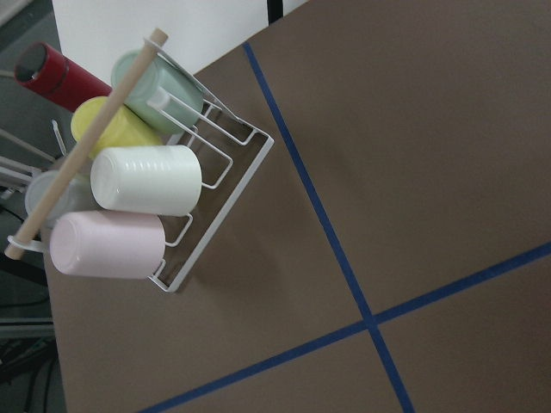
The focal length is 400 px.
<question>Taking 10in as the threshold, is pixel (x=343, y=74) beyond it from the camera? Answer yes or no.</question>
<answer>yes</answer>
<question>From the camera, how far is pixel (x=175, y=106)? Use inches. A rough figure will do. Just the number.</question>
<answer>16</answer>
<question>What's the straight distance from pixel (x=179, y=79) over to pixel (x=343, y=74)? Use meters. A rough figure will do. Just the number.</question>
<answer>0.19</answer>
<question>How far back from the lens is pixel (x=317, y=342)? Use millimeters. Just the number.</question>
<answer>412</answer>
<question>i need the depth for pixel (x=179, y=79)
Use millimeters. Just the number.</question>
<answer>403</answer>
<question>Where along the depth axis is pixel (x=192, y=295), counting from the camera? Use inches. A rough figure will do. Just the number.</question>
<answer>19</answer>
